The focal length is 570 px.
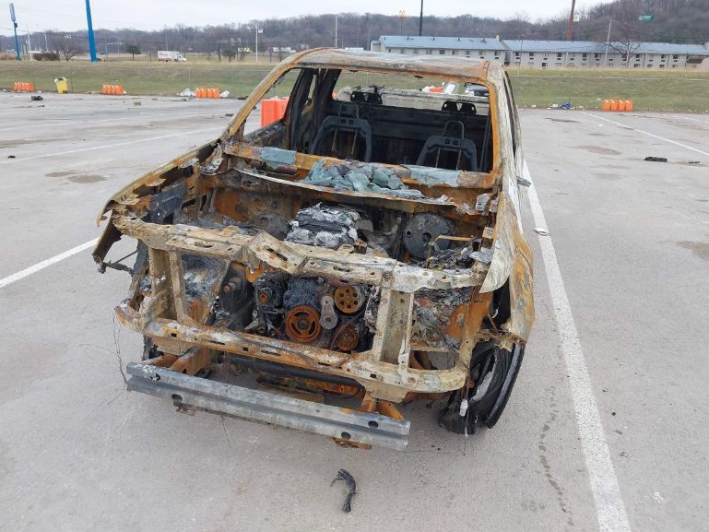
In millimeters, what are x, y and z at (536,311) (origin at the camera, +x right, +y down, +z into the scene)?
(1539, 383, 4856)

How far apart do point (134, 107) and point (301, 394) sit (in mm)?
22410

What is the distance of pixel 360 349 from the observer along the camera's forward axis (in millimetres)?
3153

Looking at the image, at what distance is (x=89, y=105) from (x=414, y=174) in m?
23.0

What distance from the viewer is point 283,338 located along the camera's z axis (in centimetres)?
325

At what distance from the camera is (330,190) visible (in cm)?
364

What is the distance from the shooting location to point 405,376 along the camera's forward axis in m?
2.57

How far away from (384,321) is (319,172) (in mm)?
1627

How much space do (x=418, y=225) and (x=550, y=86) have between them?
1379 inches

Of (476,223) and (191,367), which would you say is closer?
(191,367)

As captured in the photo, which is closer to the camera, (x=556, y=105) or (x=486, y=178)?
(x=486, y=178)

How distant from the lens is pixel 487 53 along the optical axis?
77669 millimetres

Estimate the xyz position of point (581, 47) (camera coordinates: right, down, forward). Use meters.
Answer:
(31.53, -30.40, 79.35)

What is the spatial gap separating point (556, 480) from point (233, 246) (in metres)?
2.01

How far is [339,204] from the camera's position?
13.2 feet

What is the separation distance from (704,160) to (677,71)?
118 ft

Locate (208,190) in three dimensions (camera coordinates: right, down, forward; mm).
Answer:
(-1038, -539, 4025)

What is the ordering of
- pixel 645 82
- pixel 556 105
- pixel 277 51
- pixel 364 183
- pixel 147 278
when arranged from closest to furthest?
pixel 147 278
pixel 364 183
pixel 556 105
pixel 645 82
pixel 277 51

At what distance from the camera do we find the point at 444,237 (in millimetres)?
3179

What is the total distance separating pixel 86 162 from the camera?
10.3 meters

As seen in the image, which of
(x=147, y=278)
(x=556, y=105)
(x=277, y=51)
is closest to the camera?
(x=147, y=278)

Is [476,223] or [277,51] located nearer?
[476,223]

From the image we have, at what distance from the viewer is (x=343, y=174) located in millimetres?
3867
